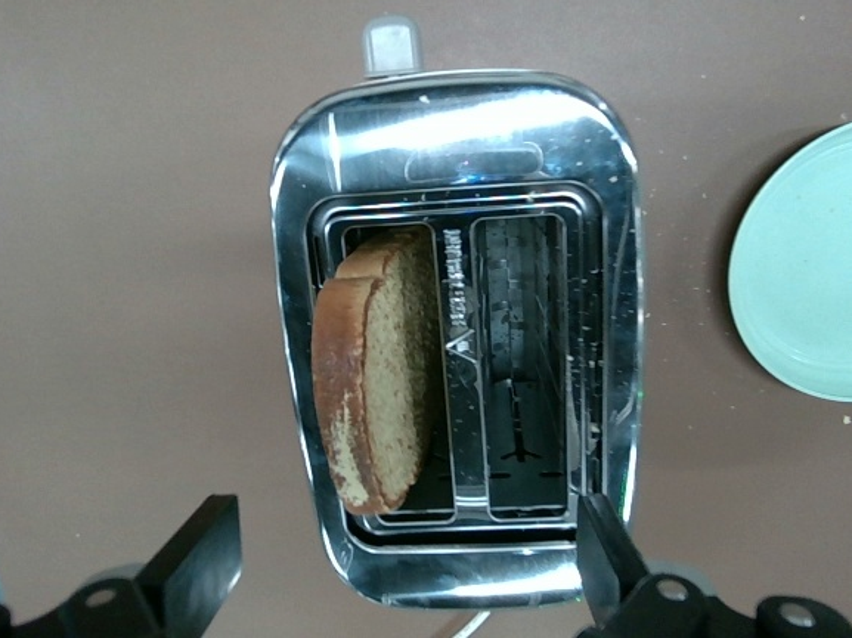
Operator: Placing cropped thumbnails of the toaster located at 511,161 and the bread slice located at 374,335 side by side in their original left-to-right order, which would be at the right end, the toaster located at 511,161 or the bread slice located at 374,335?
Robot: The toaster
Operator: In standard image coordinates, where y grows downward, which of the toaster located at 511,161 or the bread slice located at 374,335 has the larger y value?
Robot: The bread slice
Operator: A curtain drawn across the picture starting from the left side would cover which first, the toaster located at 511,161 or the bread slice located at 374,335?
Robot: The bread slice
